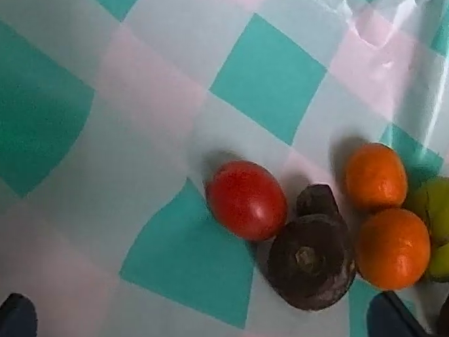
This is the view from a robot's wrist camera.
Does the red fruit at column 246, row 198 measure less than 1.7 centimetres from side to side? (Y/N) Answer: N
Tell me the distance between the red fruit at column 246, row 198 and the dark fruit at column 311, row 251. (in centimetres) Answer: It's about 3.8 centimetres.
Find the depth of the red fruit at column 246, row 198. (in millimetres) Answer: Roughly 180 millimetres from the viewpoint.
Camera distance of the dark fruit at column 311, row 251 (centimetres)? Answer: 17.0 centimetres from the camera.
